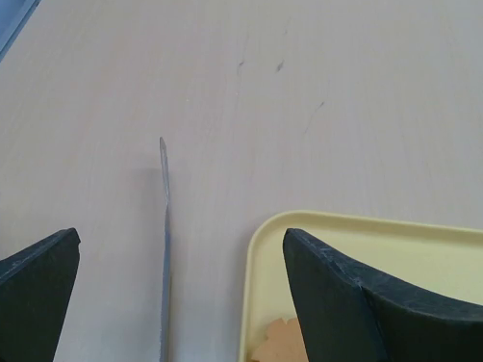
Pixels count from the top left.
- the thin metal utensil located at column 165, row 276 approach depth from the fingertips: 2.4cm.
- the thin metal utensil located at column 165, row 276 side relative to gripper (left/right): Left.
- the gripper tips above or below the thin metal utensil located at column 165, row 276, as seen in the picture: Above.
